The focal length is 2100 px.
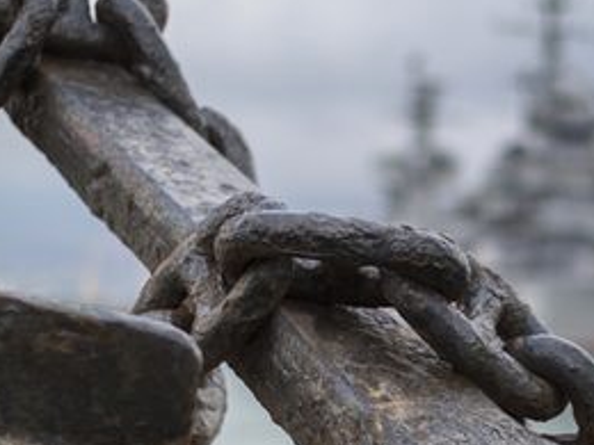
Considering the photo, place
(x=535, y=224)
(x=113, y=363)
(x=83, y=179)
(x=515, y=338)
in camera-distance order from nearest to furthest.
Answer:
(x=113, y=363)
(x=515, y=338)
(x=83, y=179)
(x=535, y=224)

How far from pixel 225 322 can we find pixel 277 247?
157 millimetres

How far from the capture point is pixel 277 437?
17448 millimetres

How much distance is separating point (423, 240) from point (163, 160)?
0.78 m

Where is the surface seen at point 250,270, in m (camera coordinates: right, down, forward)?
(-0.07, 0.07, 2.98)

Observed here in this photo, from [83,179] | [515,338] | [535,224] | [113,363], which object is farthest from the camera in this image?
[535,224]

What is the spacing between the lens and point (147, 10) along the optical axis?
392cm

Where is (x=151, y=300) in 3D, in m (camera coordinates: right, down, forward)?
(-0.21, 0.12, 3.12)

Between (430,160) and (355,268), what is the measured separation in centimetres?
5945

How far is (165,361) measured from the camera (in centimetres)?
252

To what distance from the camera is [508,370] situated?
294 centimetres

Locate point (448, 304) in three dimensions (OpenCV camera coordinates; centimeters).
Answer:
(21, 12, 296)

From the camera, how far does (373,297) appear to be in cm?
313

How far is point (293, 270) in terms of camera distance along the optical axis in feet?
9.89

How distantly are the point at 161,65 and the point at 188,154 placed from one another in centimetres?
25

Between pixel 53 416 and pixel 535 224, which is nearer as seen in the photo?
pixel 53 416

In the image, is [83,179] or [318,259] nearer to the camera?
[318,259]

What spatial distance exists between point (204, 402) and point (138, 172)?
0.40 metres

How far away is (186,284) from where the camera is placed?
3.10 meters

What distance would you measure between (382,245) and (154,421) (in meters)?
0.49

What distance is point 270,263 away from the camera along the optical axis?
2972mm

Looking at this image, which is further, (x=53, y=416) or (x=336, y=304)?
(x=336, y=304)

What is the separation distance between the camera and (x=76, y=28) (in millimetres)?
3811
